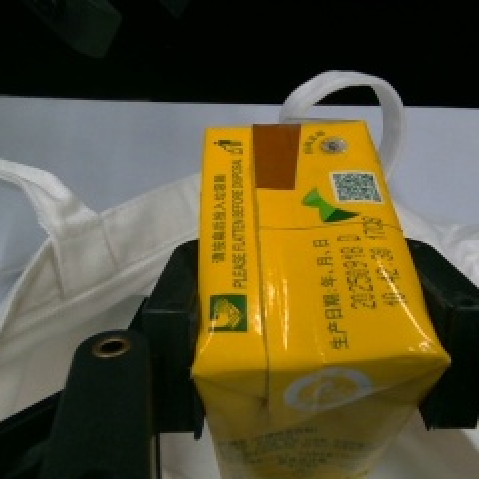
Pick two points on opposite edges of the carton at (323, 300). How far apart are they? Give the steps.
Physical span ~ 3.7 cm
Endpoints: (200, 300), (422, 300)
Apparent span = 422 - 200 = 222 px
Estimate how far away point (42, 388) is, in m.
0.172
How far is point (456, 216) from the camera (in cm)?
31.6
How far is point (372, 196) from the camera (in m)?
0.088
